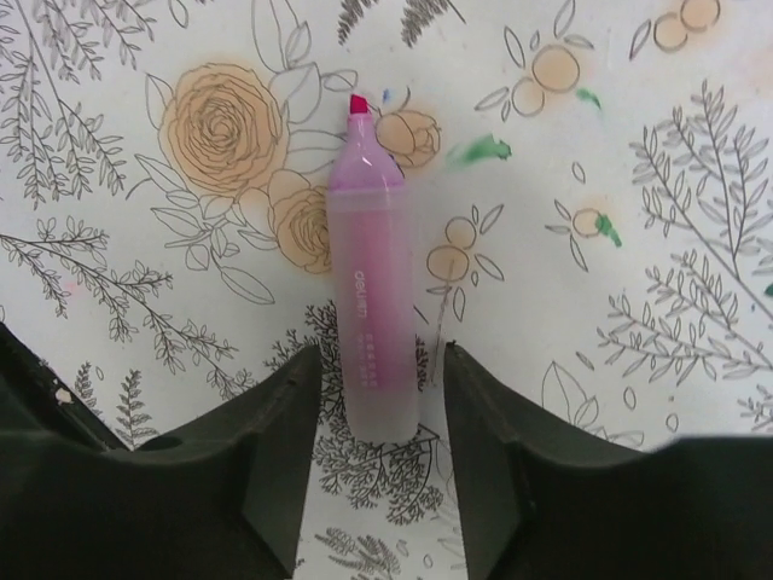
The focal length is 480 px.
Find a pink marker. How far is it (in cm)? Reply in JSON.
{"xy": [368, 212], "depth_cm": 12.9}
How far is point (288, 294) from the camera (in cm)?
15.5
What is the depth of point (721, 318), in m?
0.137
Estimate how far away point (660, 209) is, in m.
0.132
